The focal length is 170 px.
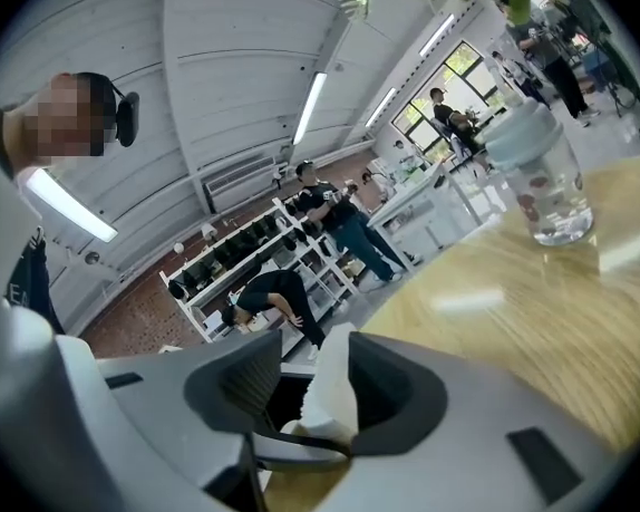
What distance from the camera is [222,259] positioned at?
2.061 meters

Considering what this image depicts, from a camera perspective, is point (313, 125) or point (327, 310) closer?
point (327, 310)

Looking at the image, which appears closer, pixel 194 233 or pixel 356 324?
pixel 356 324

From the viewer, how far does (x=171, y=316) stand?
203.7cm

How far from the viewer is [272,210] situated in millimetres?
2517

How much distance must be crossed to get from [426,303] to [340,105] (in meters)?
4.097

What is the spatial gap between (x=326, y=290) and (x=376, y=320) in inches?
84.10

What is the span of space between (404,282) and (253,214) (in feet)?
8.941

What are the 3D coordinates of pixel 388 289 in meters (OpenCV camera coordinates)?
(0.818, 0.404, 1.905)

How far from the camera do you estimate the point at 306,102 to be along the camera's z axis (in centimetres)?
174.5

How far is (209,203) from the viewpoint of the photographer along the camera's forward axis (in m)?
2.480

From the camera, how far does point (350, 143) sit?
14.227 feet

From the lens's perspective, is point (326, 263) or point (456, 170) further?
point (456, 170)

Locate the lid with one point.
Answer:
(331, 392)

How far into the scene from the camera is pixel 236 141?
2.019 metres

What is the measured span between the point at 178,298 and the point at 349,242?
2162 mm

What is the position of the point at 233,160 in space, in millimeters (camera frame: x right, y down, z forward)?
(-1282, -1413, 2090)

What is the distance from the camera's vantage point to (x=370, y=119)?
3390 millimetres
